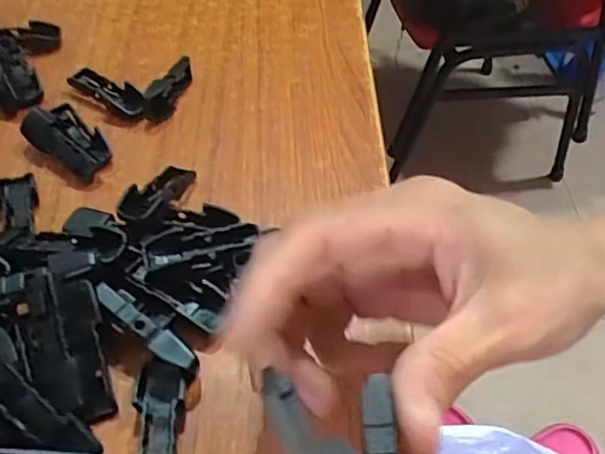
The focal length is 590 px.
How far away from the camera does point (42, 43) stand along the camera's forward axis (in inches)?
14.50

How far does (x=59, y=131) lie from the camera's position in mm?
302

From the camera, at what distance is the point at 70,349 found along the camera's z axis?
219mm

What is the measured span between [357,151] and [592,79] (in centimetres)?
85.6

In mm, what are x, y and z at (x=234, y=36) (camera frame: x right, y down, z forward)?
(-45, -125, 389)

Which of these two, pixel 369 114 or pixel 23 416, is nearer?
pixel 23 416

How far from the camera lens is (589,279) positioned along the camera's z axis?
0.601 feet

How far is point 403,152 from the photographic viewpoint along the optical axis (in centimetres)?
102.3

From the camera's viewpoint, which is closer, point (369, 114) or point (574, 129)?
point (369, 114)

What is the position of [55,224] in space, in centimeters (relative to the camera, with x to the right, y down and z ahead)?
(-11.9, -0.1, 28.5)

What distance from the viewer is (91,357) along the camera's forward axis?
0.728ft

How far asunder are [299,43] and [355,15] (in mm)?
51

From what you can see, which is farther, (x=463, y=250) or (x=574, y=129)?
(x=574, y=129)

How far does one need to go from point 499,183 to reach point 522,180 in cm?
4.8

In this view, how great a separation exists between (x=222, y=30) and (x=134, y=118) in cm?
10.5

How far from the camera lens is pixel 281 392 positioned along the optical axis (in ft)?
0.52

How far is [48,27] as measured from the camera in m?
0.38

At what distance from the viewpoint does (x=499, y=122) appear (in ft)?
3.99

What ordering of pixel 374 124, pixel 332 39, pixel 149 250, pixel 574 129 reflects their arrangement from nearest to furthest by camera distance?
pixel 149 250
pixel 374 124
pixel 332 39
pixel 574 129

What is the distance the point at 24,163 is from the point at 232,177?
0.11 m

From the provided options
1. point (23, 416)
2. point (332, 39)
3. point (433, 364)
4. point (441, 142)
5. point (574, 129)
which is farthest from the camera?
point (441, 142)

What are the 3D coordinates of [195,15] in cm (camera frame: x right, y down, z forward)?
(-7.3, -14.5, 40.5)

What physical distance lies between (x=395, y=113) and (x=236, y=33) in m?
1.02
